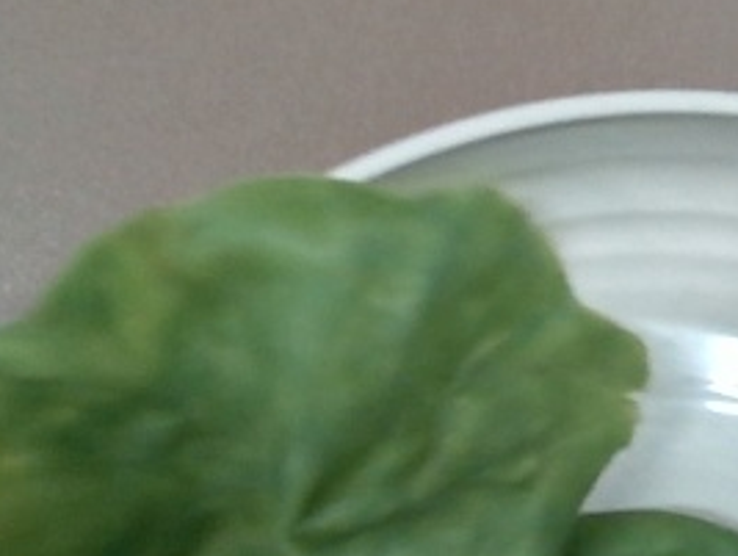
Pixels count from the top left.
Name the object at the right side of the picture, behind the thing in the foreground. A white dish
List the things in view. Green leaves, a white dish and a grayish-brown surface are in view.
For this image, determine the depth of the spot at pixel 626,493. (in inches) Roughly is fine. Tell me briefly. In this image, the depth of the spot at pixel 626,493 is roughly 6 inches.
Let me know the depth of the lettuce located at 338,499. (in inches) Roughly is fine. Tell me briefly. The range from the camera to the lettuce located at 338,499 is 5 inches.
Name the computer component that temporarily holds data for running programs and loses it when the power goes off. RAM
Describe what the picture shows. The picture shows a slightly blurry close-up of a large green leaf in front of a shiny white dish with ridged sides, on a plain grayish-brown surface.
